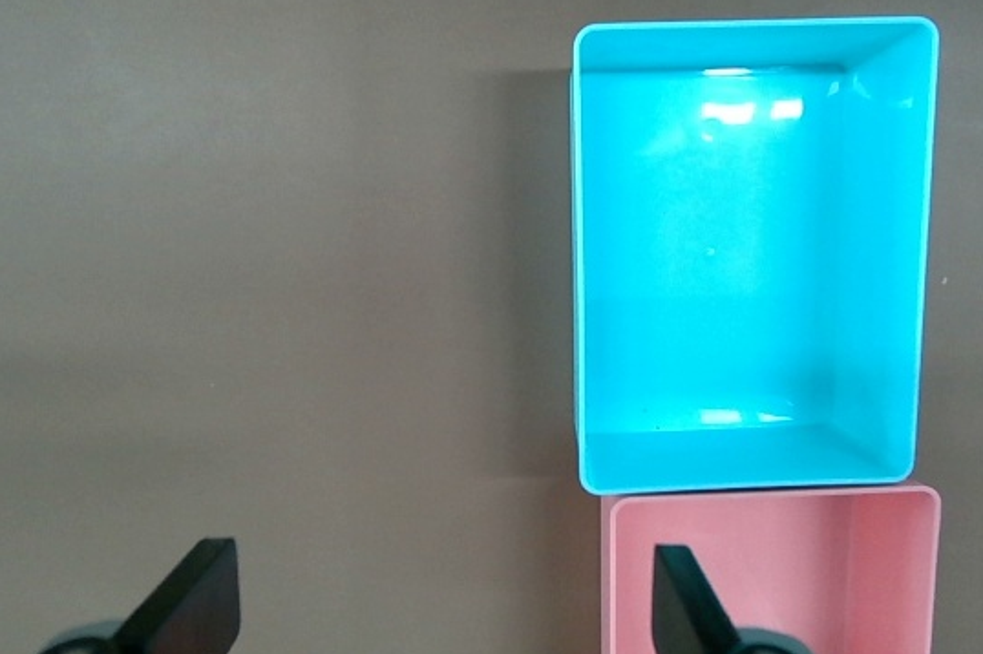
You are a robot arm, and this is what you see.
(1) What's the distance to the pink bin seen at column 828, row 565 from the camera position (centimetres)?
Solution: Estimated at 61 centimetres.
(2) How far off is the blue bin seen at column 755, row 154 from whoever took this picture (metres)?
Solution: Close to 0.57 metres.
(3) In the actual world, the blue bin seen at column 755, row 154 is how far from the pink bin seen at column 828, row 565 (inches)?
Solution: Roughly 14 inches in a straight line.
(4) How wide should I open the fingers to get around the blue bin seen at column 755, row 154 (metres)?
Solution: About 0.25 metres, judging by the image.
